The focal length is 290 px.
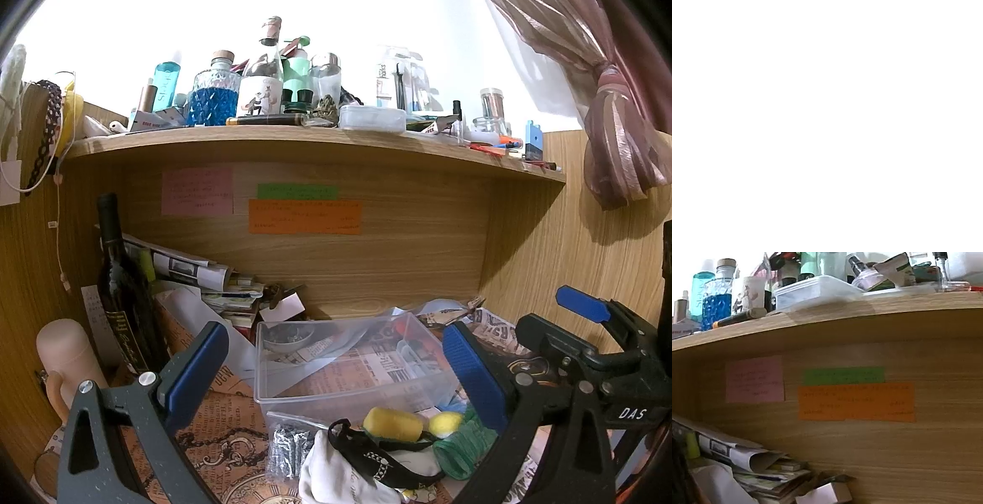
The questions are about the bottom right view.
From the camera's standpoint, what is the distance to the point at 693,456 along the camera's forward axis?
44.7 cm

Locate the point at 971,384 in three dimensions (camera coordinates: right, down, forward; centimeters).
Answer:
(21.6, 0.3, 40.7)

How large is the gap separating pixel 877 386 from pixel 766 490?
24.2 centimetres

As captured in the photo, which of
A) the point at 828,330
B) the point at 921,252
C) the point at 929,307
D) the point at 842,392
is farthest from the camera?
the point at 842,392

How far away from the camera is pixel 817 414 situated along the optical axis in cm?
51.8

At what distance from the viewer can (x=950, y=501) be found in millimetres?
420

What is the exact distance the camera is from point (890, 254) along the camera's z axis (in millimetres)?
468

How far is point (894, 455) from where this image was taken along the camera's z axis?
0.461 m

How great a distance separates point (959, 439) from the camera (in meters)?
0.416

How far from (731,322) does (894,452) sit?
32.1 cm

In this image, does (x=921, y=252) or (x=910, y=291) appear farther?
(x=921, y=252)

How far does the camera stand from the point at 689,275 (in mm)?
687

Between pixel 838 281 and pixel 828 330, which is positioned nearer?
pixel 838 281

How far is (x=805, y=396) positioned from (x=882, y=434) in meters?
0.152

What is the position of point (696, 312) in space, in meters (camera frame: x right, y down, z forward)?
(-0.230, -0.123, 0.477)

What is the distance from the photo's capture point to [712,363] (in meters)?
0.617

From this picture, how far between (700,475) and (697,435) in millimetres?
74

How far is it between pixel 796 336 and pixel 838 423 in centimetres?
19.7

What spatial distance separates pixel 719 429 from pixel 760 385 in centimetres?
15.2

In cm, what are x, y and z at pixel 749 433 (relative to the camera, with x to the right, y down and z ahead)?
(-16.0, 10.7, 58.2)

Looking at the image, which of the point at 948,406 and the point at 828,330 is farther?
the point at 948,406

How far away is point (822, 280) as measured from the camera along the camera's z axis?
0.247 meters

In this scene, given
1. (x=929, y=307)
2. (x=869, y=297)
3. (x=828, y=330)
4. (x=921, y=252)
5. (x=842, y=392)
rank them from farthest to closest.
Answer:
(x=842, y=392) → (x=921, y=252) → (x=828, y=330) → (x=869, y=297) → (x=929, y=307)
